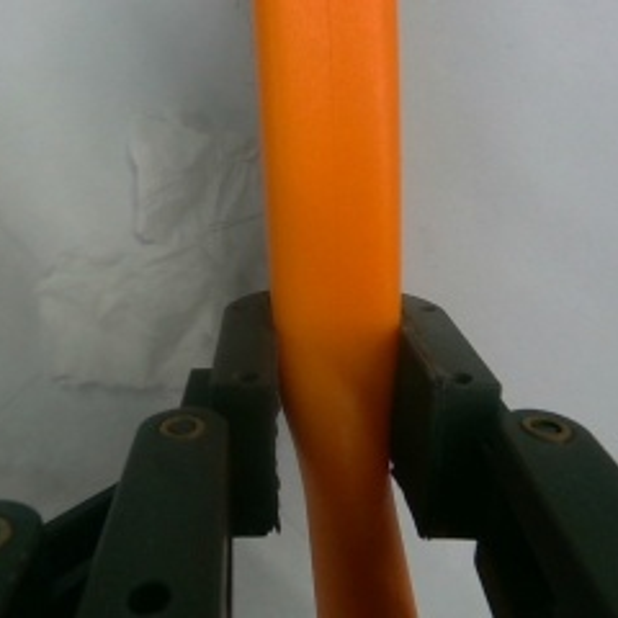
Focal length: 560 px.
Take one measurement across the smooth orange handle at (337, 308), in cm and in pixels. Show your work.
Real size ≈ 2.1 cm
Opposite edges: (275, 311), (401, 305)
Size in the image = √((401 − 275)² + (311 − 305)²) = 126 px
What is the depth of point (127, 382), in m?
0.151
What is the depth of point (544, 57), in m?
0.166
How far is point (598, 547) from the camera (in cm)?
5.2
